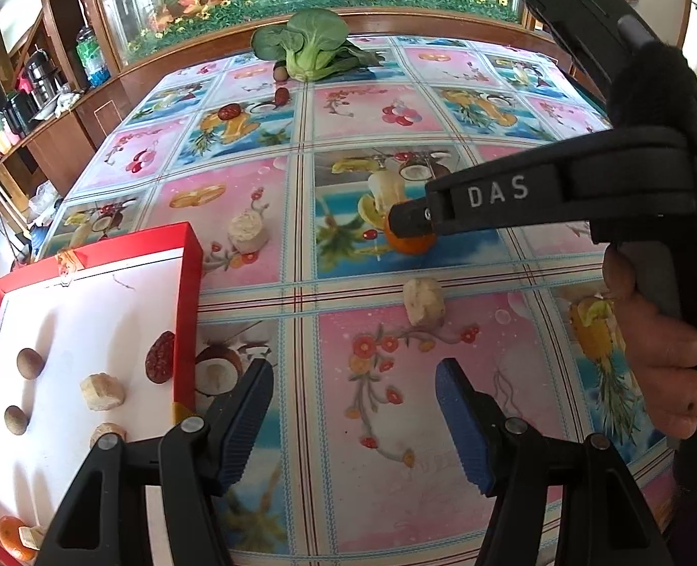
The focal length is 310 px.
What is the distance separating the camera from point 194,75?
1.365 feet

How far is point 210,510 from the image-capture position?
1.88 inches

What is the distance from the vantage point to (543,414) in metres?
0.13

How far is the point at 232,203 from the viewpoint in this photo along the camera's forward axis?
0.22 m

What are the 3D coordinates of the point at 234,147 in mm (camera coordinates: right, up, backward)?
(-109, 129, -262)

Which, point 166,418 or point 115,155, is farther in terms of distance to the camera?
point 115,155

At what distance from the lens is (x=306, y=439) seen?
13.2 cm

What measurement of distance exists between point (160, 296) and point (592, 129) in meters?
0.52

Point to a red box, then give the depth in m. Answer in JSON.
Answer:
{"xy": [190, 282], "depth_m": 0.163}

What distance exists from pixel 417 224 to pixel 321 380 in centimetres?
8.8

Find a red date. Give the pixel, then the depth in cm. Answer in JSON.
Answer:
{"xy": [160, 357], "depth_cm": 13.8}

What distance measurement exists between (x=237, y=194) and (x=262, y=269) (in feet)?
0.26

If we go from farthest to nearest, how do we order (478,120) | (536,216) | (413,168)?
1. (478,120)
2. (413,168)
3. (536,216)

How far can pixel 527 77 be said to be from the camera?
0.37 m

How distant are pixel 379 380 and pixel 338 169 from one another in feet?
0.53

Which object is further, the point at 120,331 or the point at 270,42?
the point at 270,42

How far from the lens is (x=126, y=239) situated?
0.17 meters

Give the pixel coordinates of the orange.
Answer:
(412,245)

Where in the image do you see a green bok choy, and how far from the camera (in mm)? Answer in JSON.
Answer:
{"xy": [314, 50], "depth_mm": 304}

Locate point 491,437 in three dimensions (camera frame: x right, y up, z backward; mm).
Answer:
(37, -41, -68)

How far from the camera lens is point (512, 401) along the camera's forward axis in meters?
0.13
